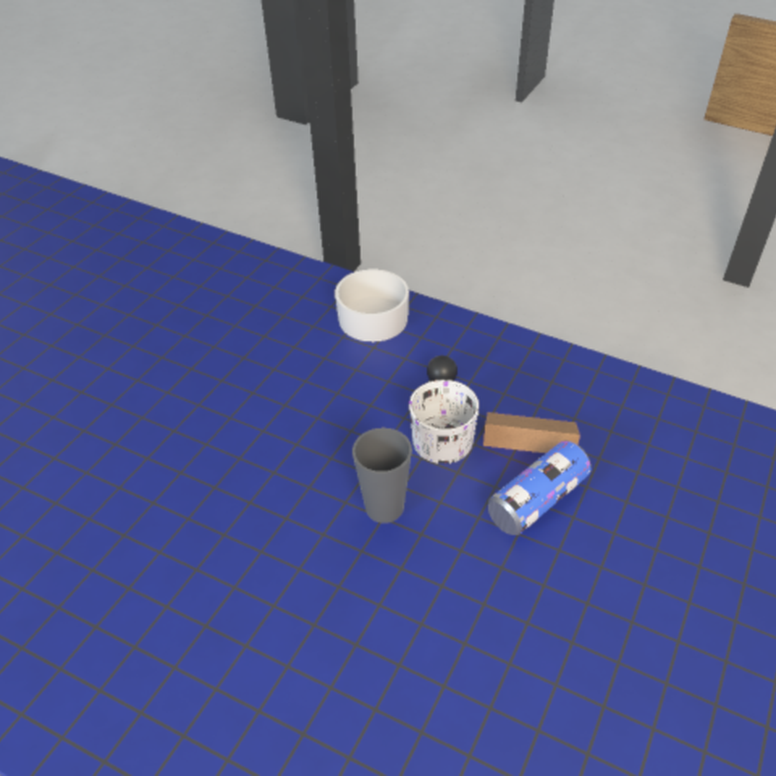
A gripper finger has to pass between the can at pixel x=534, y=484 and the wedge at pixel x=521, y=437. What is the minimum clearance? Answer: 1.0 cm
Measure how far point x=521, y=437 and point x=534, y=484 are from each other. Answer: 10.0 cm
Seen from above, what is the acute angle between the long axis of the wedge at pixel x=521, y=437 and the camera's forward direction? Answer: 78°
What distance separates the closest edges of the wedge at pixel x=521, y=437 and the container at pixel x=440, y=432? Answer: 1.2 cm
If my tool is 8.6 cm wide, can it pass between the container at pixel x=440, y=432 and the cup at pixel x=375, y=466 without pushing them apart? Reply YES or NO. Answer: NO
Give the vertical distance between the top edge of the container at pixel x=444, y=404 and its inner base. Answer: 6.3 cm
